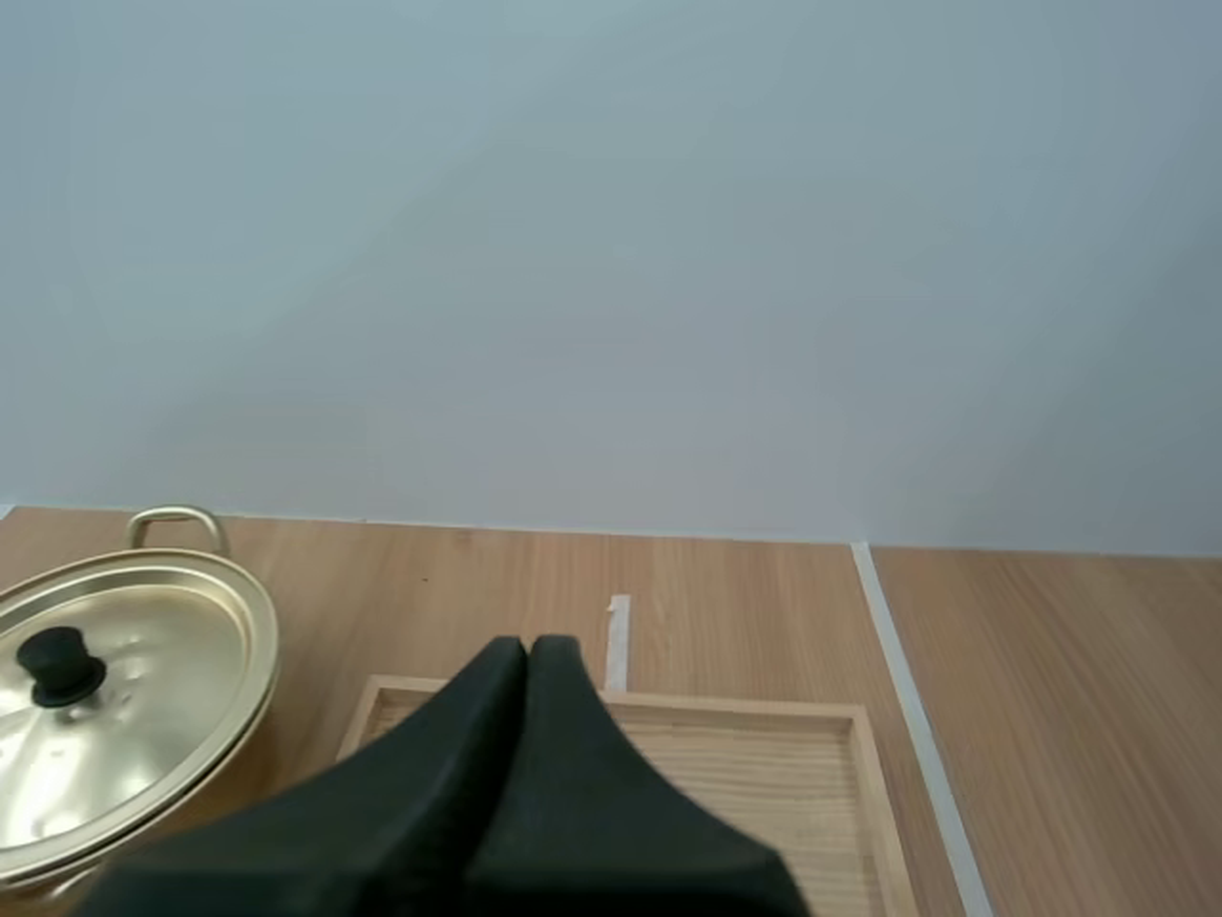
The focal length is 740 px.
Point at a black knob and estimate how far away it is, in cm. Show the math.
Location: (58, 660)
Opposite edges: (47, 628), (76, 701)
Size in the image = sqrt((76 - 47)^2 + (701 - 628)^2) = 79 px
Real size: about 3.3 cm
Depth = focal length * real size / size in the image = 740 * 3.3 / 79 = 30.9 cm
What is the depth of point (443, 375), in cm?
45.1
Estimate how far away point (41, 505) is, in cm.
53.4
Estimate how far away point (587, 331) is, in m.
0.428
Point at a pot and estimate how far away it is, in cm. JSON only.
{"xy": [138, 650], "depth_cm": 33.8}
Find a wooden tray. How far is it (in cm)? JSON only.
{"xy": [791, 772], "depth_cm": 36.4}
